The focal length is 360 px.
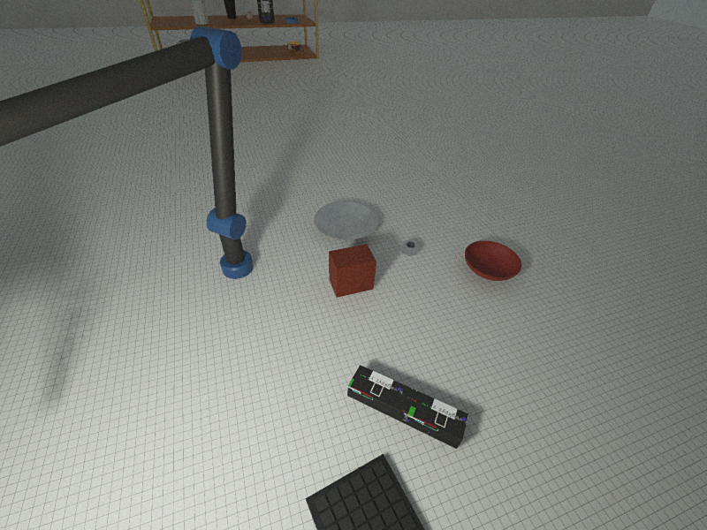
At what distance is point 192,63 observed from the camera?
549 mm

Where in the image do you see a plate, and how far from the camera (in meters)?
(345, 220), 1.001 meters

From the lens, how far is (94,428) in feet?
1.890

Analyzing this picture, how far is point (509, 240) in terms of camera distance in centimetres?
97.2

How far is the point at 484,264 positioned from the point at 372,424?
49.5 cm

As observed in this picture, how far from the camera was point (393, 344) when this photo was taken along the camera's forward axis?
715 millimetres

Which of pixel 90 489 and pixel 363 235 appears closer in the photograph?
pixel 90 489

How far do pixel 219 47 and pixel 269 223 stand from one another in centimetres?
48.2

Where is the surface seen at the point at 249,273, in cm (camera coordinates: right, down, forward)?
(-24.2, 2.0, 83.5)

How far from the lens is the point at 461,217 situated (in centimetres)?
104.0

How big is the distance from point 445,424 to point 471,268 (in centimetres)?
39.2

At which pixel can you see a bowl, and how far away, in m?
(492, 261), 0.903 m

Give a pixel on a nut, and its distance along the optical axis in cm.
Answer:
(410, 247), 93.3 cm

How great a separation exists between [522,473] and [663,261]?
0.743 meters

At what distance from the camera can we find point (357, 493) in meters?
0.511

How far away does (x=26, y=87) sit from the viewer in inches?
64.38

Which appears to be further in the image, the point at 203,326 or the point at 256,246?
the point at 256,246

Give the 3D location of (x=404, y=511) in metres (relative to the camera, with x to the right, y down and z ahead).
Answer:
(0.071, 0.344, 0.497)

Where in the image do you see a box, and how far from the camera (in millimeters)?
[408,406], 587 millimeters

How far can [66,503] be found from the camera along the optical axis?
1.647ft

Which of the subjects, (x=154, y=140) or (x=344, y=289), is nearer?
(x=344, y=289)
